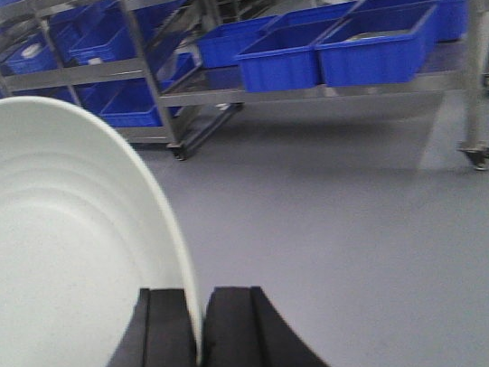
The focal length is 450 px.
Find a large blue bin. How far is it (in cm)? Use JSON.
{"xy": [391, 58], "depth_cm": 156.7}
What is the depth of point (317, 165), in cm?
206.5
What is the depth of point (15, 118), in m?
0.199
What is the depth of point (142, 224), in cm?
16.7
